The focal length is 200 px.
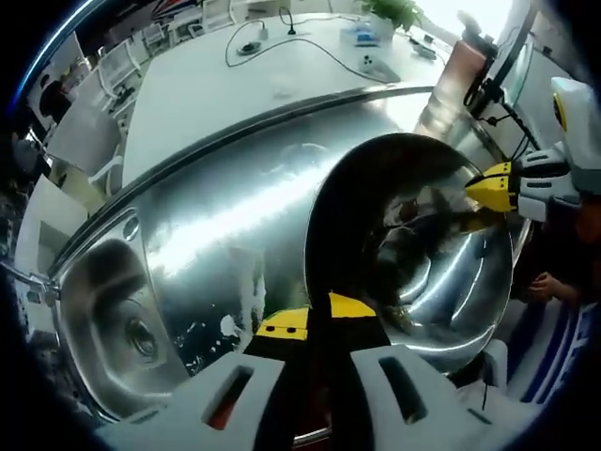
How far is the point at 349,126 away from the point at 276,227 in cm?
18.7

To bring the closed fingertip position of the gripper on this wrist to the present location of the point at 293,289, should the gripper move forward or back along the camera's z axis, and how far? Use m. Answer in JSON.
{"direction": "forward", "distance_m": 0.063}

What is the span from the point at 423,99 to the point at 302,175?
35.2 cm

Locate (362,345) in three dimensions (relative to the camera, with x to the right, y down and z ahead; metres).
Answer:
(0.021, 0.048, 0.061)

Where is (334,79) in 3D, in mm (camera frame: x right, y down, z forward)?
(69, -336, 404)

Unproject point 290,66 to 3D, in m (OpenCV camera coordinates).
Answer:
(-0.044, -0.407, 0.429)

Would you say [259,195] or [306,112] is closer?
[259,195]

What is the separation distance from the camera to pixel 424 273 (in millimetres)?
160

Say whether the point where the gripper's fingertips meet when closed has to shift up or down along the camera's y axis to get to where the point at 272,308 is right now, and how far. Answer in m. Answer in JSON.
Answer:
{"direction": "down", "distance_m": 0.041}

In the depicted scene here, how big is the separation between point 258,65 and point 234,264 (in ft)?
1.767

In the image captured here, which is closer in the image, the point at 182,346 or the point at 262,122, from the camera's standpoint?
the point at 182,346

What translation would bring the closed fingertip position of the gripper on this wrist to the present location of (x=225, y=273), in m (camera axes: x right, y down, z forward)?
(-0.083, 0.011, 0.066)

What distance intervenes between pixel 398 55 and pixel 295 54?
0.434 meters

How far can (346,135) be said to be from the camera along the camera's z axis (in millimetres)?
265

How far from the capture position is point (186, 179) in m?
0.232

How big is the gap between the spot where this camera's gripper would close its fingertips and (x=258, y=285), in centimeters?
8.1

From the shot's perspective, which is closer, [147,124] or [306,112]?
[306,112]

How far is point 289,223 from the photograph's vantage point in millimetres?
214

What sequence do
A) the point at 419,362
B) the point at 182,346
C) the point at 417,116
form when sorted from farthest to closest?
the point at 417,116, the point at 182,346, the point at 419,362

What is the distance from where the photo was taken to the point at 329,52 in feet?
1.585

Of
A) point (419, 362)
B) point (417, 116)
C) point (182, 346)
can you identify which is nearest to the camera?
point (419, 362)

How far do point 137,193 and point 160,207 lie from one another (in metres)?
0.063

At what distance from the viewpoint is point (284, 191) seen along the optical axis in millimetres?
228

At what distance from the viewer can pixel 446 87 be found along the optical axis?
241mm

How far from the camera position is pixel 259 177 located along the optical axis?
0.770ft

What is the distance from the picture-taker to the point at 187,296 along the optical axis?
178 millimetres

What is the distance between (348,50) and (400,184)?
2.128 ft
